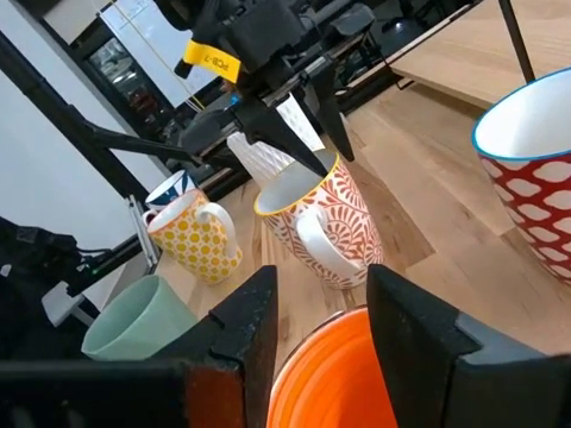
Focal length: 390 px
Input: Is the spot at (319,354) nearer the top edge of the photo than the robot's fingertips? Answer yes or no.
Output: no
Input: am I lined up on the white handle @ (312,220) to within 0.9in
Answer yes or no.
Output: no
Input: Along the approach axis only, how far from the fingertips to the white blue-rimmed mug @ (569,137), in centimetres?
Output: 12.9
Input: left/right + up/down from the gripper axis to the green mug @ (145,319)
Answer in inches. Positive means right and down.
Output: (-5.1, 5.3)
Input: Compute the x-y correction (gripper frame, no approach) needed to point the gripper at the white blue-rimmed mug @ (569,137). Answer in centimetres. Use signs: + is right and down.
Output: (15.1, -2.0)
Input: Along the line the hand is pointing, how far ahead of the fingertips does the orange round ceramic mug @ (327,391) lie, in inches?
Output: 1.7
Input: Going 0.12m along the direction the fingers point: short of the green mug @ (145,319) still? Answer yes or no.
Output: yes
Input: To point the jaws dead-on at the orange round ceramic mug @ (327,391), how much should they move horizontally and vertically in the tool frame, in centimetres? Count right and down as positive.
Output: (0.7, 8.4)
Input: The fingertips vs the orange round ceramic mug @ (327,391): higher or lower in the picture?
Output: higher
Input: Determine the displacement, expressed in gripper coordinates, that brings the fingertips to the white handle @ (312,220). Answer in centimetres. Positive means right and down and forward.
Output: (0.6, 4.8, 17.2)
